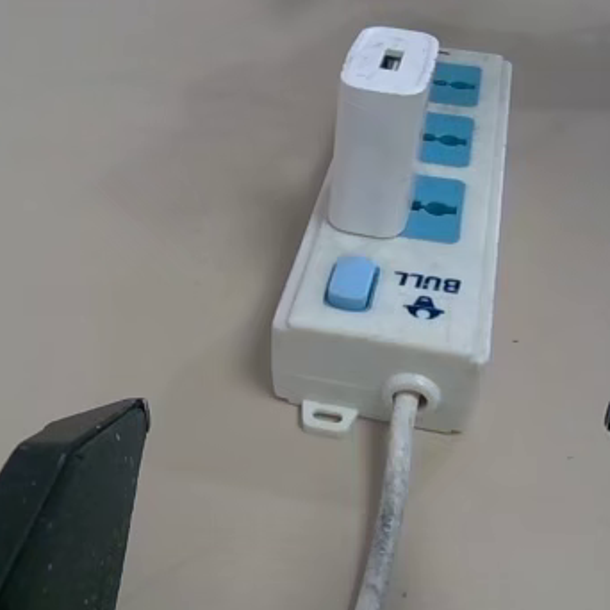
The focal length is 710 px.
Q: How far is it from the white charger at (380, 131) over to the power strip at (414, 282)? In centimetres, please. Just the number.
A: 4.2
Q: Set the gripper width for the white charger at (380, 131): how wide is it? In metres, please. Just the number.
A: 0.022
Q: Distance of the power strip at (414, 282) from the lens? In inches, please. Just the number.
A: 7.7
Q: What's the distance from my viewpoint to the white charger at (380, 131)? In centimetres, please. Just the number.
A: 17.8
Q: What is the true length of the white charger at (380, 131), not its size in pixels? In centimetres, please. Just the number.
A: 5.5
